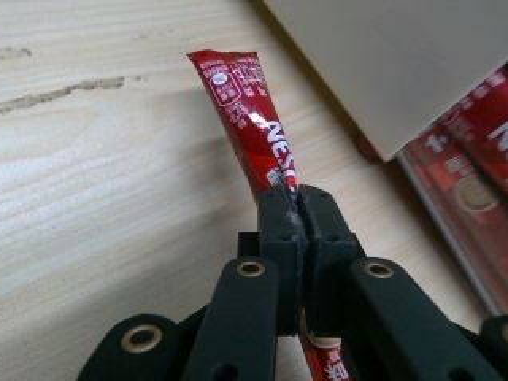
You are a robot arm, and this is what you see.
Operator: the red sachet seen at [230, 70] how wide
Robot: 1.7cm.
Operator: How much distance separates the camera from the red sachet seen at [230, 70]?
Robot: 10.9cm.
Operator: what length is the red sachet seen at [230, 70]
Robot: 4.6cm.
